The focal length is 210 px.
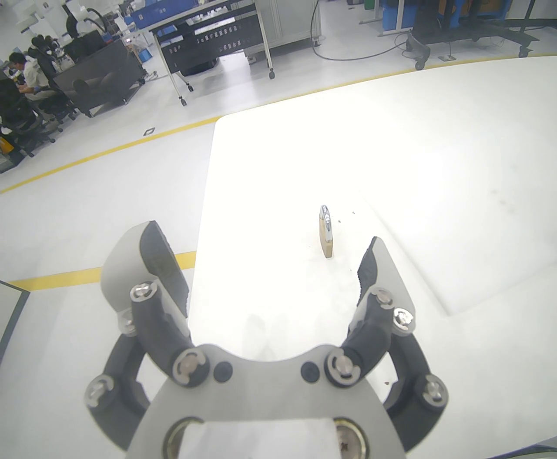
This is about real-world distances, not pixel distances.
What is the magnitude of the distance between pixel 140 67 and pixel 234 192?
409.0 cm

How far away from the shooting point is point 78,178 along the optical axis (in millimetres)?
1883

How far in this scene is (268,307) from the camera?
232mm

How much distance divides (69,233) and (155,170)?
2.563 ft

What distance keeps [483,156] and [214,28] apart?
2.52 metres

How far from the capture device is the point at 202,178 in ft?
4.74

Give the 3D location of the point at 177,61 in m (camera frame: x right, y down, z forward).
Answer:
(-0.907, -1.654, 1.955)

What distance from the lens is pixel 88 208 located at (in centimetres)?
158.4

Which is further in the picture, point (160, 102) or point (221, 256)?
point (160, 102)

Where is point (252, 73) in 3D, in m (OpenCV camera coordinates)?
(-0.199, -1.742, 2.258)

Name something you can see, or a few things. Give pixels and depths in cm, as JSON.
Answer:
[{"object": "silver shackle", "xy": [327, 237], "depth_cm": 21.6}]

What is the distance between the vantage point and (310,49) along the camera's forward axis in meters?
2.27

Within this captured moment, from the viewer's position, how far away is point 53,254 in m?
1.39

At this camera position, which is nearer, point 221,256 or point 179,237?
point 221,256

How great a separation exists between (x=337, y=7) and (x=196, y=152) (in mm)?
3733

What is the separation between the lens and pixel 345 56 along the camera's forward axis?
2.00m

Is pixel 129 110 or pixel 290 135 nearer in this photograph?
pixel 290 135

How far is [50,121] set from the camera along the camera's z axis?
2845 millimetres
